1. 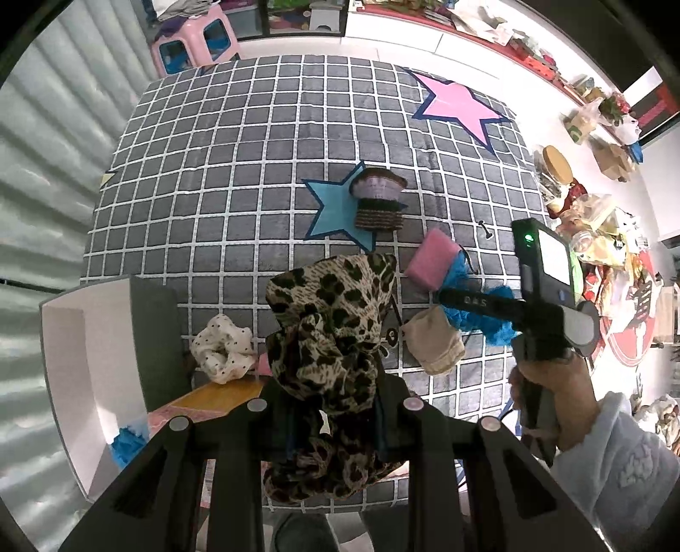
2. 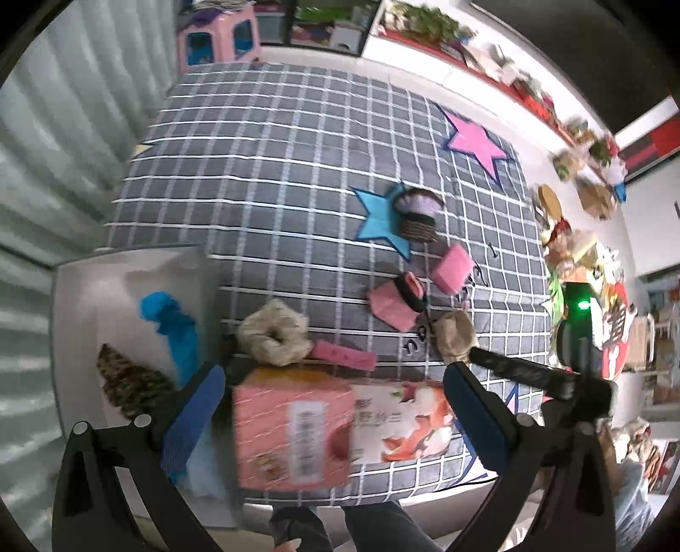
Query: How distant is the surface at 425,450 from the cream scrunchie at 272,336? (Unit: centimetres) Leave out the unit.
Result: 22.1
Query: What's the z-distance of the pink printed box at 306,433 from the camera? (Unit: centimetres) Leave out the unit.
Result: 15.0
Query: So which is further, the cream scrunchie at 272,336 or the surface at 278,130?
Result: surface at 278,130
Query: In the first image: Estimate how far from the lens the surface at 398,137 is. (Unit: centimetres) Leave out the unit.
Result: 34.0
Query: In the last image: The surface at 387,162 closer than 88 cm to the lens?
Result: Yes.
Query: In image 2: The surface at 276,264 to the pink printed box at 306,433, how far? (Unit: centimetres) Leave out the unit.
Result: 21.4
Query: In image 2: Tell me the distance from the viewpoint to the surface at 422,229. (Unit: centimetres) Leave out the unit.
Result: 32.5
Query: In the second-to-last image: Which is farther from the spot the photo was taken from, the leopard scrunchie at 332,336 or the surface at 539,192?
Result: surface at 539,192
